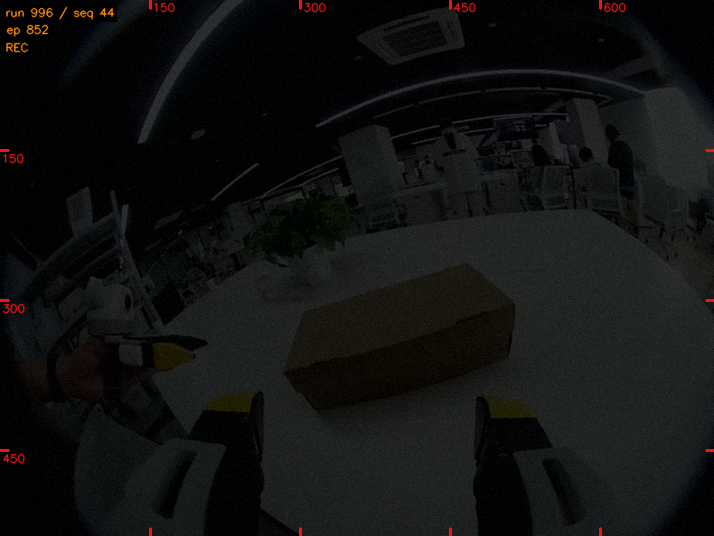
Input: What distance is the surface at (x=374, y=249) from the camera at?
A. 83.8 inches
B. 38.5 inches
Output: B
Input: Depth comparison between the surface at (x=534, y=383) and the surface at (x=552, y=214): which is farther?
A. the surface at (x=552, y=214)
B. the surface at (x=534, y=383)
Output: A
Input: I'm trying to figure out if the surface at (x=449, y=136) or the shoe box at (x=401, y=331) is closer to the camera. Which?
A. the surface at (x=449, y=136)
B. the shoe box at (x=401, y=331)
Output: B
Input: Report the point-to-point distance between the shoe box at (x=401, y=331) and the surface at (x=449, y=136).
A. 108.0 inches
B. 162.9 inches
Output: A
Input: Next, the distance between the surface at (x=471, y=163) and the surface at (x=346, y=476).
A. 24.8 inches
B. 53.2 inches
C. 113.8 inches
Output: C
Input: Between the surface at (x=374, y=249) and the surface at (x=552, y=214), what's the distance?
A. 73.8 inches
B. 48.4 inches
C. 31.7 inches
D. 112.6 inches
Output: C
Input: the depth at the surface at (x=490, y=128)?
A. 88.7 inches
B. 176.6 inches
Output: B
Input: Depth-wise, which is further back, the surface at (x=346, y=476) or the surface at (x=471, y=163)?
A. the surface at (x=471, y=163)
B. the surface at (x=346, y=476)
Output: A
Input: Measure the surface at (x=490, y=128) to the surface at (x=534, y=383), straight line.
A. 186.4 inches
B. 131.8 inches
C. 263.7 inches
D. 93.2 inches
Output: C
